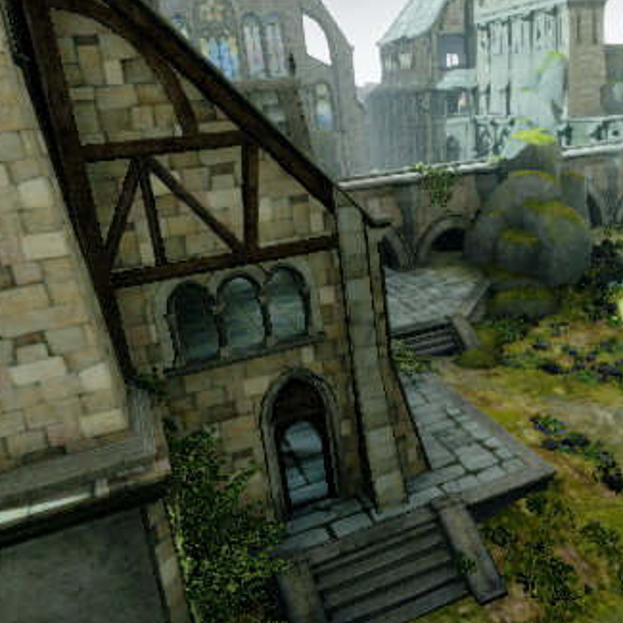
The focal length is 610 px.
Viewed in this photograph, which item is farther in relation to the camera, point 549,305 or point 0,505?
point 549,305

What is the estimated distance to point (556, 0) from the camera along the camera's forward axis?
44.5 meters

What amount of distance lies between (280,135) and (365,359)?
537cm

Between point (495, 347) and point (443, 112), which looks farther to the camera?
point (443, 112)

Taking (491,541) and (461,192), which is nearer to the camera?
(491,541)

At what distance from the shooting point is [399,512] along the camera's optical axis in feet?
47.8

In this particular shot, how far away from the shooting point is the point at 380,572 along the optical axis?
13675 millimetres

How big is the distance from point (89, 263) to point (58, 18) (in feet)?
13.9

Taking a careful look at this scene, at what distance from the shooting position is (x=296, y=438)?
60.7ft

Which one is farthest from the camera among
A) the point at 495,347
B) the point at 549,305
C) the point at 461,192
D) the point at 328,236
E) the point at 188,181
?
the point at 461,192

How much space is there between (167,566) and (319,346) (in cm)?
529

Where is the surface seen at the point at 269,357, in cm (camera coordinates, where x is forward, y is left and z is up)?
(1385, 83, -98)

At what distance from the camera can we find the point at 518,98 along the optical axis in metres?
48.8

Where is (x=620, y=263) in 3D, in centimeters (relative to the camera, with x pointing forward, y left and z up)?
(2776, -1498, 234)

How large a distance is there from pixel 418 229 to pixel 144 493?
2571 cm

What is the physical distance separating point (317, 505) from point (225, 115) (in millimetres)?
9301

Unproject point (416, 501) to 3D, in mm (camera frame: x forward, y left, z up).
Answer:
(14826, -2626, -4554)

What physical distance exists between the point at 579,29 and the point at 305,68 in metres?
27.5

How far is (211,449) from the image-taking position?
1408cm

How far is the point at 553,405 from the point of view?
66.0 ft

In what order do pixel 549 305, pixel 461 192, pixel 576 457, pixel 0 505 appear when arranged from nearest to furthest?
pixel 0 505 → pixel 576 457 → pixel 549 305 → pixel 461 192

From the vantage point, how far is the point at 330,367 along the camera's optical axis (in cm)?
1435

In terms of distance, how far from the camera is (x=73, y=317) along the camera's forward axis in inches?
395
